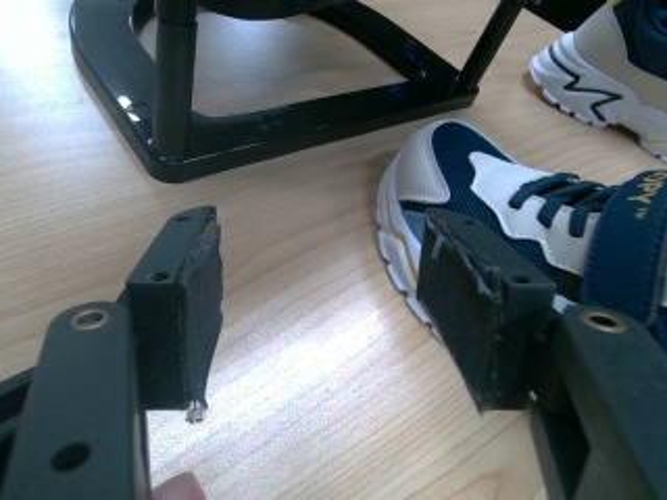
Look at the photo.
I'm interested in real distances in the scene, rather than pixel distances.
Q: distance between the spot at pixel column 174, row 194 and the spot at pixel column 186, row 159? A rough figure will do.
Answer:
Straight line: 0.02 metres.
Q: distance between the spot at pixel column 574, row 321 and the spot at pixel column 432, row 476? A rough figure will do.
Answer:
Straight line: 0.11 metres.
Q: distance between the spot at pixel column 78, row 113 and the spot at pixel column 284, row 146? A rough figure will do.
Answer:
Straight line: 0.11 metres.
How far off is the spot at pixel column 78, row 113 from whoever took this picture? A rough figure will do.
Answer:
Looks like 0.23 metres.
Depth reading at the spot at pixel column 174, row 194? A rough figure will do.
Answer:
Maybe 0.21 metres.
How far is the spot at pixel column 534, row 373 from me, looking through this camera? A rough figure will do.
Answer:
Maybe 0.08 metres.
depth from camera for the spot at pixel column 284, row 146
A rough figure will do.
Answer:
Somewhere near 0.25 metres.
Find the distance between the spot at pixel column 432, row 476 and the camera. A rough figure will do.
Answer:
It's 0.17 metres away.
